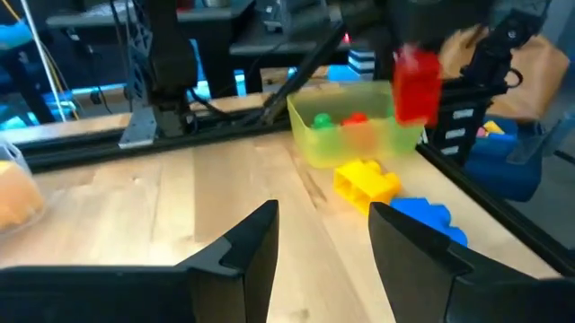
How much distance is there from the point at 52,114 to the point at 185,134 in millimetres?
1938

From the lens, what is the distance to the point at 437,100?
9.76 inches

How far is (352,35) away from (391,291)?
18.1 centimetres

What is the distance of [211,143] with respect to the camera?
18.71 inches

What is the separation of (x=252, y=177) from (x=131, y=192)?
0.532 ft

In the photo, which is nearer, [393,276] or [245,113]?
[393,276]

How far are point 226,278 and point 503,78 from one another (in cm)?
68.6

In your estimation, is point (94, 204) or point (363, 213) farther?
point (94, 204)

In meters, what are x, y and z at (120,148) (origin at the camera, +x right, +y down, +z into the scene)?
(-0.259, -0.025, 0.442)

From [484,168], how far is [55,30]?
1206mm

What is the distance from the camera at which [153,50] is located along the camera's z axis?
0.368 metres

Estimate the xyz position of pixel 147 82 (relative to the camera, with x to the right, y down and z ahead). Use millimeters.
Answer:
(-198, -113, 402)

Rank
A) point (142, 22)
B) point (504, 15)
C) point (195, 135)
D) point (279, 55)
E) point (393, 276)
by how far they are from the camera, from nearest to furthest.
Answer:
point (393, 276) → point (142, 22) → point (195, 135) → point (504, 15) → point (279, 55)

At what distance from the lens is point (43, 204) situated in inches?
13.99

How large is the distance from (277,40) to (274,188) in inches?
19.46

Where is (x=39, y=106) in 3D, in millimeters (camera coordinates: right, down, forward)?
(-1520, -352, 1740)

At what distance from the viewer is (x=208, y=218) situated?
34.2 cm

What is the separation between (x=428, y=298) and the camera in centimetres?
6.6

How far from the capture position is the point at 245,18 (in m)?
0.801

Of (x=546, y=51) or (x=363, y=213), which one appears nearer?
(x=363, y=213)

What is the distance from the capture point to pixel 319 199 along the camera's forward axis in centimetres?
36.1

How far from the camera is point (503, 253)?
0.947 ft

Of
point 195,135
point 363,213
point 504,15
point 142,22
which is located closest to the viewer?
point 363,213
